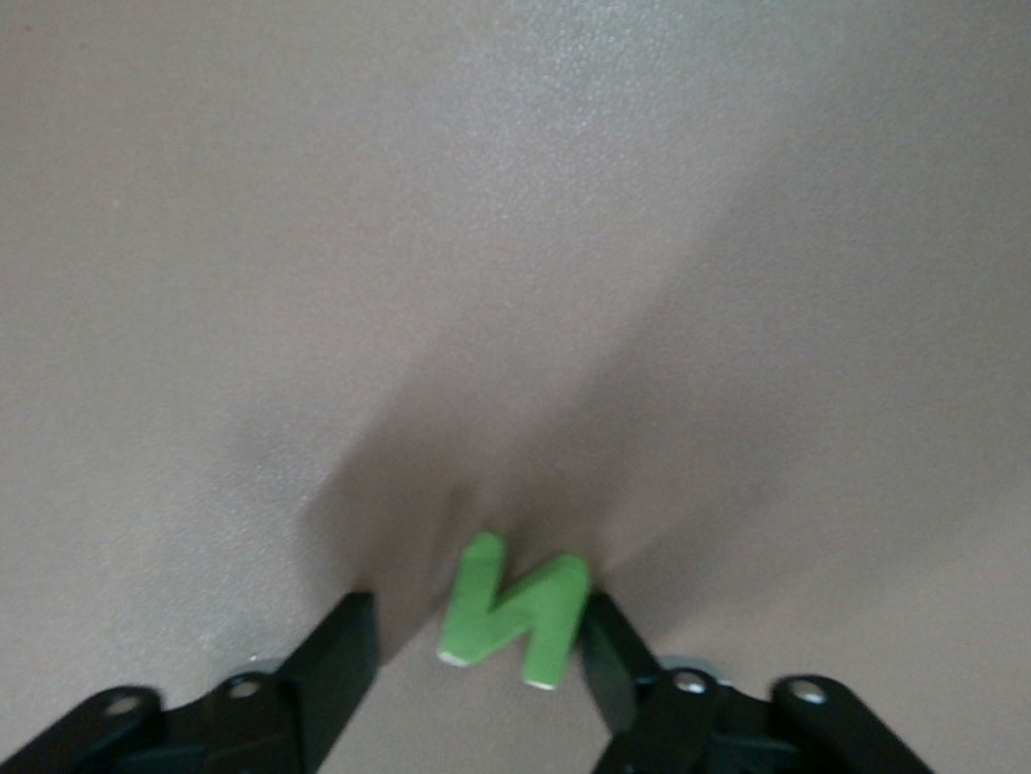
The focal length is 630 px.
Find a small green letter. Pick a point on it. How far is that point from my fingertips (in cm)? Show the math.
Where the fingertips would meet: pixel (477, 616), depth ≈ 16.4 cm
Small green letter: pixel (542, 605), depth ≈ 14.3 cm
Forward = object depth - fingertip depth = 14.3 - 16.4 = -2.1 cm
Right of the fingertips ≈ 1.6 cm
Down from the fingertips ≈ -1.0 cm
Distance = sqrt(forward^2 + right^2 + down^2) = sqrt((-2.1)^2 + 1.6^2 + (-1.0)^2) = 2.8 cm
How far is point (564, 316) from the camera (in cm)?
14.0
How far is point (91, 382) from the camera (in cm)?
14.6
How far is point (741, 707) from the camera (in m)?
0.104
